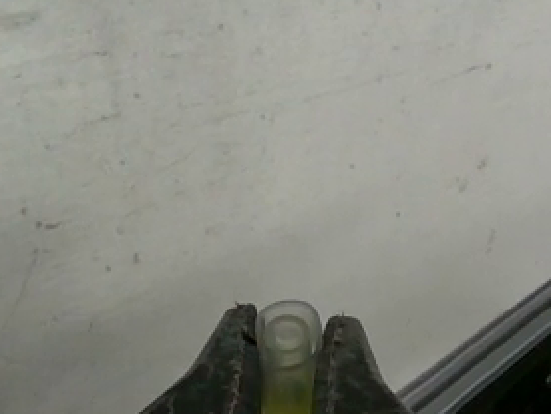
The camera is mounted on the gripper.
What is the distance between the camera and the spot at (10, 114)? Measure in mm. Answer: Looks like 194 mm.
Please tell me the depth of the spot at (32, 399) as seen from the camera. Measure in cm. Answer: It's 22.7 cm away.
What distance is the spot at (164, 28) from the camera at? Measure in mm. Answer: I'd estimate 216 mm.
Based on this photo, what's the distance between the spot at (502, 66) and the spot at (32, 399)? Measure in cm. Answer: It comes to 23.8 cm.
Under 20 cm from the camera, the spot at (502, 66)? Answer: No.
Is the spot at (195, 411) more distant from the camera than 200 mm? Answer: No.
